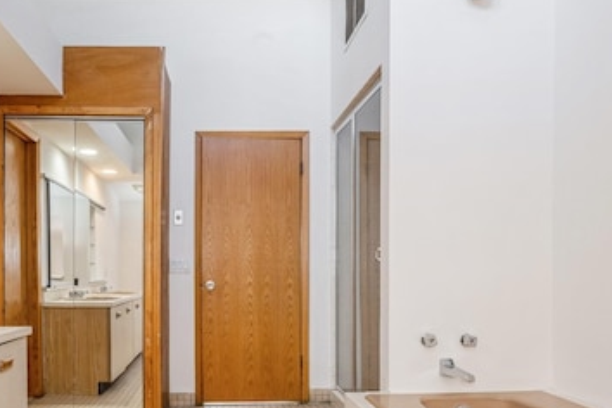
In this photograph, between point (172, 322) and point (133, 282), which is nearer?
point (133, 282)

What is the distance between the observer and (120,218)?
2628 mm

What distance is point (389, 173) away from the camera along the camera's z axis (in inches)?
87.0

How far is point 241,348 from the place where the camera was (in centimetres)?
316

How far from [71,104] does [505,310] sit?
2.66 meters

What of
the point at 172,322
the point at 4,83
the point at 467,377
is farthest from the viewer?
the point at 172,322

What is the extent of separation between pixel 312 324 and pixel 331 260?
0.50 metres

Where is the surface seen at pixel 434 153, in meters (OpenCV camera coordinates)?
(0.57, -0.22, 2.26)

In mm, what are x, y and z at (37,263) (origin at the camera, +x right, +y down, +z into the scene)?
(-1692, 367, 2502)

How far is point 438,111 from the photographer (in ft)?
7.48

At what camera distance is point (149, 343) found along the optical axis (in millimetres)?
2516

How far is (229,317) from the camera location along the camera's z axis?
10.4 ft

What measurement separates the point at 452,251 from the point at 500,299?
329 millimetres

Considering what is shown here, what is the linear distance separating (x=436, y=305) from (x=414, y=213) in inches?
17.4

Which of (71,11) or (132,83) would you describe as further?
(71,11)

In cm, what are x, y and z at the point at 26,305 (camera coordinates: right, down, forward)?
(-177, 63, 248)

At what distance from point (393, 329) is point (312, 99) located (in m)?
1.99

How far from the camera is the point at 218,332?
314cm

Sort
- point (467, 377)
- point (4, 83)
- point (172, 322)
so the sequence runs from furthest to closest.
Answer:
1. point (172, 322)
2. point (4, 83)
3. point (467, 377)

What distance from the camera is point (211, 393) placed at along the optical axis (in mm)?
3057

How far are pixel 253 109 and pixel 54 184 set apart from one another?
153cm

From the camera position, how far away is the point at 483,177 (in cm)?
229

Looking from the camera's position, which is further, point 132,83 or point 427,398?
point 132,83
